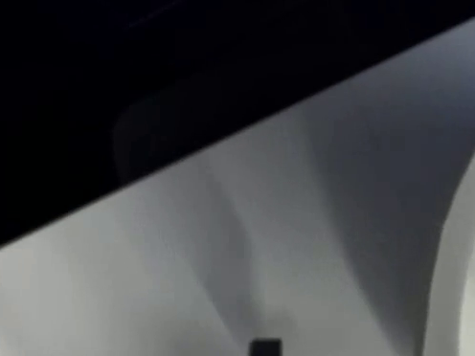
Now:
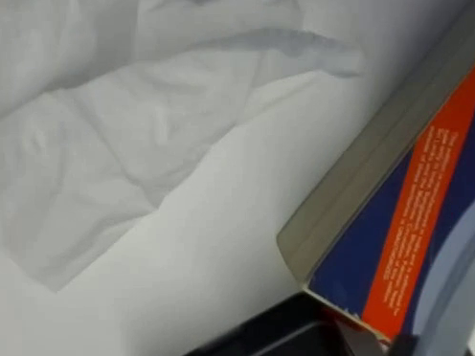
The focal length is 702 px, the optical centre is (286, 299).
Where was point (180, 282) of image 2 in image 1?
out of view
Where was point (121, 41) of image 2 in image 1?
out of view
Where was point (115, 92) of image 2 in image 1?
out of view
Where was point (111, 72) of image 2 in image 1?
out of view
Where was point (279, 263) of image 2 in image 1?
out of view
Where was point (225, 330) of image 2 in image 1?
out of view
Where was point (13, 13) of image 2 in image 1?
out of view
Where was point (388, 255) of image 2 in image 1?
out of view
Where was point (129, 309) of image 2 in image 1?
out of view
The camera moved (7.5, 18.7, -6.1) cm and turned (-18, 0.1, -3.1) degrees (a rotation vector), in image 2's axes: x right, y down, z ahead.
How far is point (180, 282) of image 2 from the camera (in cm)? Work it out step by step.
Same point in image 1: out of view, so can't triangulate
Depth ≈ 39.0 cm
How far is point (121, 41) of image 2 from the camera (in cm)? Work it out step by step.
Same point in image 1: out of view, so can't triangulate
Depth ≈ 31.6 cm
